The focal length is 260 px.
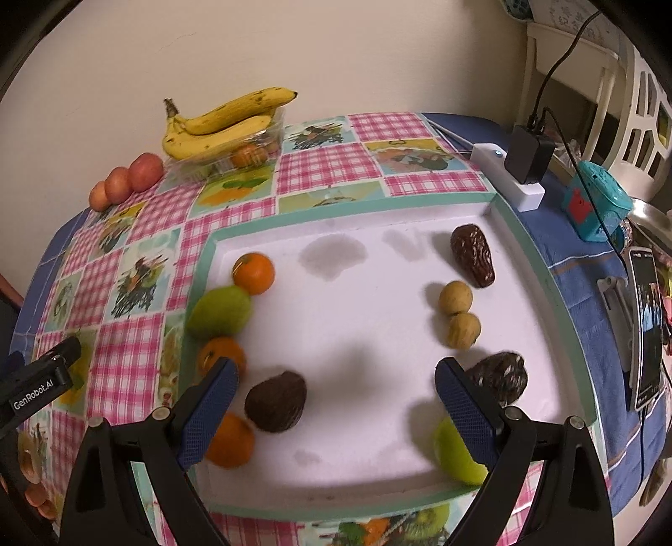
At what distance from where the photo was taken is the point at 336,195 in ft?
0.879

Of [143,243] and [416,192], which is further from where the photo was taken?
[143,243]

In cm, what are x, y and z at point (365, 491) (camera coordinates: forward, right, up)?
(12.7, 2.0, -13.1)

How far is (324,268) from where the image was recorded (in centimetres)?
22.2

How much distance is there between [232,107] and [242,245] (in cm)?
23.7

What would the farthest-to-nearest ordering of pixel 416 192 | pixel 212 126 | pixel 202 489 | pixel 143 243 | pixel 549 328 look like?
pixel 212 126, pixel 143 243, pixel 416 192, pixel 549 328, pixel 202 489

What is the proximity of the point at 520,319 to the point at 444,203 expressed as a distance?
13.0 cm

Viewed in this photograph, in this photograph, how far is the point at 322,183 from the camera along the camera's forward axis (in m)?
0.281

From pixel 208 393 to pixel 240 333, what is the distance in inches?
4.85

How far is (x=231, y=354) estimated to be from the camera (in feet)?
0.534

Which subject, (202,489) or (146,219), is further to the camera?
(146,219)

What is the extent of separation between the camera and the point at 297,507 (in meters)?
0.124

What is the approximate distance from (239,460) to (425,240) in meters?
0.231

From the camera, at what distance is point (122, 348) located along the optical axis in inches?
8.01

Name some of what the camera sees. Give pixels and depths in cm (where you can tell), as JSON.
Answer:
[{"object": "clear plastic box", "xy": [235, 158]}, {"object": "bananas", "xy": [223, 126], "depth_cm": 31.4}, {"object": "black charger", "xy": [527, 153], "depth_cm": 19.9}, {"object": "green fruit", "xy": [456, 456], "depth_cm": 10.7}, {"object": "white tray", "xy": [357, 235], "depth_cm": 23.8}, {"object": "brown date-like fruit", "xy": [473, 254], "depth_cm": 18.5}]

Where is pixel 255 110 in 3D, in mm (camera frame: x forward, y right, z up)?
(303, -117, 264)

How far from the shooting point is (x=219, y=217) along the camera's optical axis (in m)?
0.276

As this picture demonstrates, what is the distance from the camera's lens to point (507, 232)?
0.688 ft
